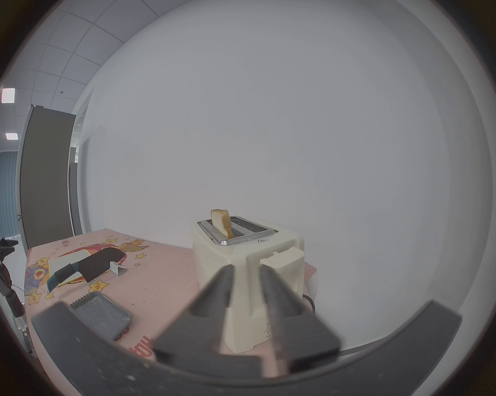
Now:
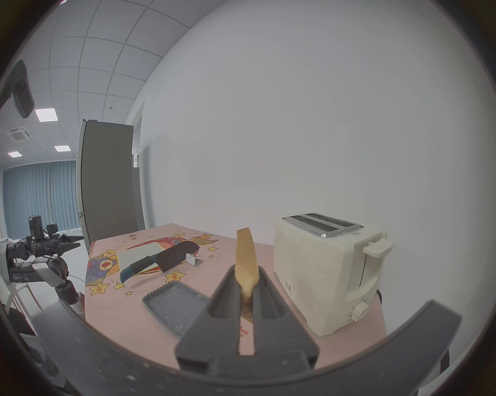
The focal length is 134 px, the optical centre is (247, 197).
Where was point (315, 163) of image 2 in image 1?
[245, 165]
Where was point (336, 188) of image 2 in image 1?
[265, 190]
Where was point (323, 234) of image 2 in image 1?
[223, 242]
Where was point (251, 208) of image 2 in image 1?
[180, 211]
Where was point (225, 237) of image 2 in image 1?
[157, 243]
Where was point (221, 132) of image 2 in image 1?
[156, 128]
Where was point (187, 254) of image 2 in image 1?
[111, 263]
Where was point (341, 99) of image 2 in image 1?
[278, 101]
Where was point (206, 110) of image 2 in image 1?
[146, 104]
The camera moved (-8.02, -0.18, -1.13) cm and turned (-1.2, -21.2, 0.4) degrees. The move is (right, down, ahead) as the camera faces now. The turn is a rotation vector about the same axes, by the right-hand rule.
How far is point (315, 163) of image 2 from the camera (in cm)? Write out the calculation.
In image 1: (245, 165)
Lens distortion: too large to triangulate
Depth by eye ≈ 40.0 cm
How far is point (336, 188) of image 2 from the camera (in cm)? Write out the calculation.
In image 1: (265, 190)
Lens distortion: too large to triangulate
Depth by eye ≈ 37.0 cm
